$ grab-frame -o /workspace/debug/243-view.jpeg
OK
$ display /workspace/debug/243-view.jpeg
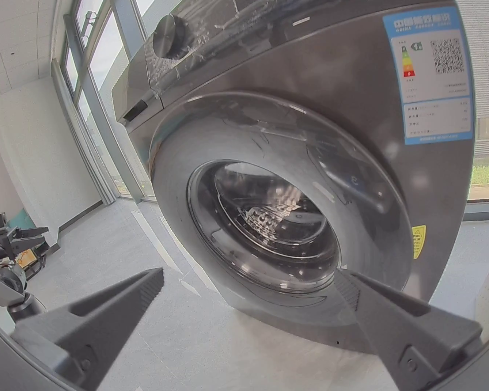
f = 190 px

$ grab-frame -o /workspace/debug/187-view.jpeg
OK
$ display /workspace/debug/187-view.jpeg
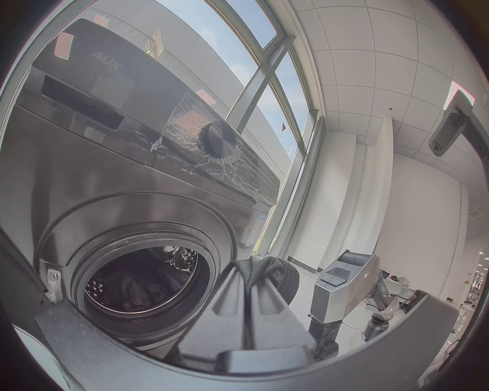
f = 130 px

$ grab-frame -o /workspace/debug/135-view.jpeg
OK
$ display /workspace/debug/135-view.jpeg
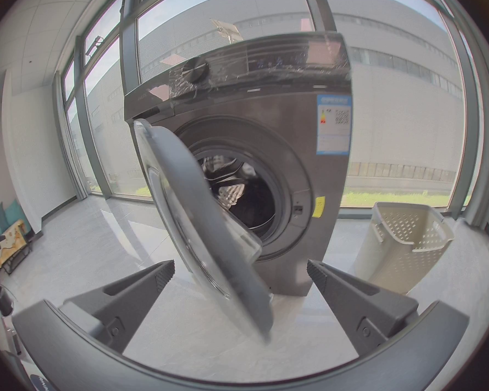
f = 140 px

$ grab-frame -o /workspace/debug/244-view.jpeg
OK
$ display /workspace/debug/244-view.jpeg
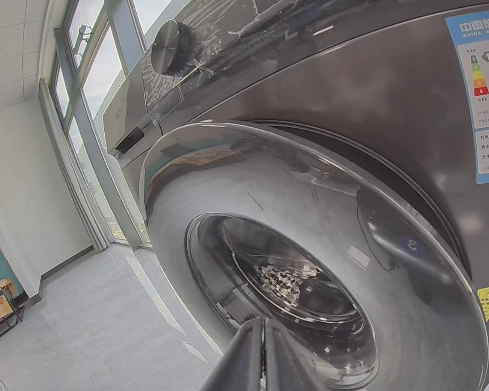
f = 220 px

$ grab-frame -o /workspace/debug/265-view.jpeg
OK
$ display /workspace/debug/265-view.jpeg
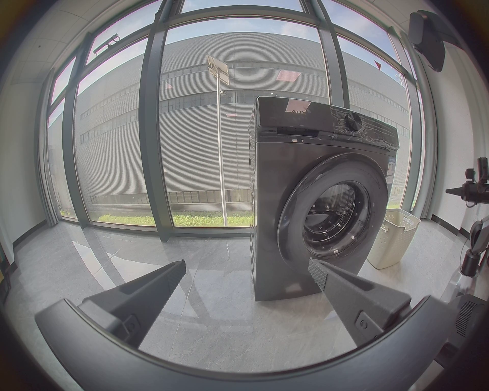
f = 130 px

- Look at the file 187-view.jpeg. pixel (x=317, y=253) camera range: 2019 mm
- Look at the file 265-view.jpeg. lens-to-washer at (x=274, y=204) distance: 374 mm
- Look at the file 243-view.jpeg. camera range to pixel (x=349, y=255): 234 mm
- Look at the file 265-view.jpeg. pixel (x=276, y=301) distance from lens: 539 mm
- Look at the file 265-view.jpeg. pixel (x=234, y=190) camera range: 1042 mm
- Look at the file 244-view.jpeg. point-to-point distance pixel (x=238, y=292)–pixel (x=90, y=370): 1064 mm
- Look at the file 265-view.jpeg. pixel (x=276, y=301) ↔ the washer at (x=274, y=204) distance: 539 mm
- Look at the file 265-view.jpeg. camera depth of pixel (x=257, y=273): 462 mm
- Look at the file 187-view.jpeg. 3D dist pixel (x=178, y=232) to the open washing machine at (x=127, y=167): 128 mm
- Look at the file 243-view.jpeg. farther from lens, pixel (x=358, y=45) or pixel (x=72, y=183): pixel (x=72, y=183)
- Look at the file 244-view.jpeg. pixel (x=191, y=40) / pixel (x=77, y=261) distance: 3793 mm
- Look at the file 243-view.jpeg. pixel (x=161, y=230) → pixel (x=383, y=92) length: 1655 mm
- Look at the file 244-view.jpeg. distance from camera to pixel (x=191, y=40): 190 mm
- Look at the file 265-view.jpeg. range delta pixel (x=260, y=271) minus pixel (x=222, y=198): -596 mm
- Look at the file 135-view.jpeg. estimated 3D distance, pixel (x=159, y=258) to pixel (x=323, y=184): 964 mm
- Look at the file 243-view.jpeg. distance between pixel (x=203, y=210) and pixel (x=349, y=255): 293 mm
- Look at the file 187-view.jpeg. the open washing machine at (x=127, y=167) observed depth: 117 mm
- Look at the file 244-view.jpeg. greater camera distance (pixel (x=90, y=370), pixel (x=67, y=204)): pixel (x=67, y=204)
